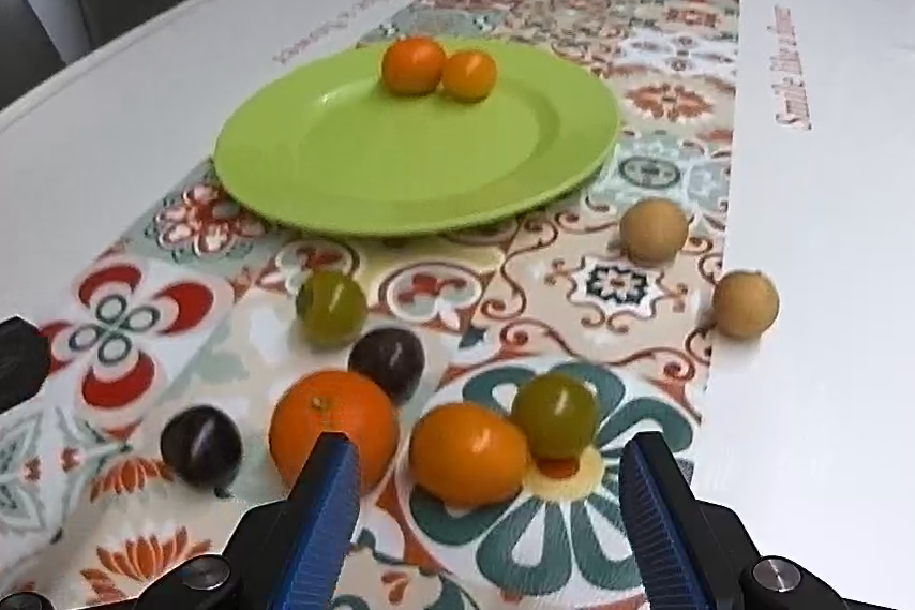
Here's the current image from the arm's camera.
estimated depth of the green plate at x=321, y=152 - 35.1 centimetres
the dark round fruit at x=387, y=355 camera range - 21.5 centimetres
viewer distance to the small orange at x=333, y=399 - 18.8 centimetres
the green tomato at x=554, y=408 depth value - 19.4 centimetres
the green tomato at x=554, y=408 grip opening - 2.6 centimetres
